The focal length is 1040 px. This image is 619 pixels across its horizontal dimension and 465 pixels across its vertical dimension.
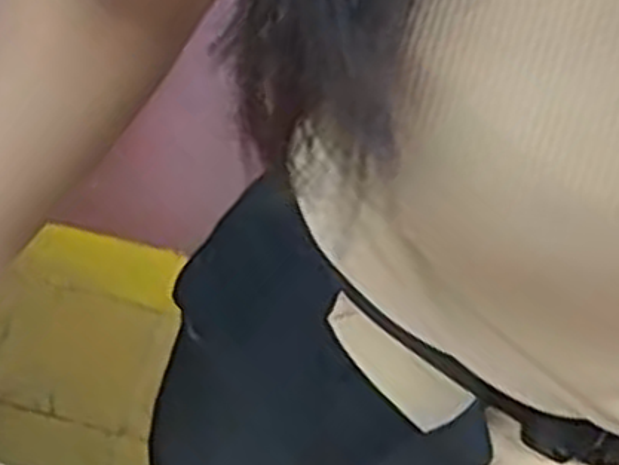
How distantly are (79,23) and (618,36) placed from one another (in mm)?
241

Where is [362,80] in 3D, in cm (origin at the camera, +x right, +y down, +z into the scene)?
(1.1, -3.3, 22.8)

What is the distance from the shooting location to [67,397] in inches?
53.25

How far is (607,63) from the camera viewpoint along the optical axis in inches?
8.85

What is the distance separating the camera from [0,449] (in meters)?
1.29

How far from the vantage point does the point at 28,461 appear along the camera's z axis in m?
1.30

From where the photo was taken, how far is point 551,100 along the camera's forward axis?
23.0 centimetres

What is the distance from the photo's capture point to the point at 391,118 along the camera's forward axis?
23.2 centimetres

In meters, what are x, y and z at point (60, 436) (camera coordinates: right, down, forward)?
(-0.327, 0.266, 1.331)

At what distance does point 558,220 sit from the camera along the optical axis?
0.25m

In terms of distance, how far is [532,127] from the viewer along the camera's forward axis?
0.770 feet

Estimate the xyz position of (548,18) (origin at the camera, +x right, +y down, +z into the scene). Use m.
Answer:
(0.049, -0.044, 0.223)

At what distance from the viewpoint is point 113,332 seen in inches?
55.30
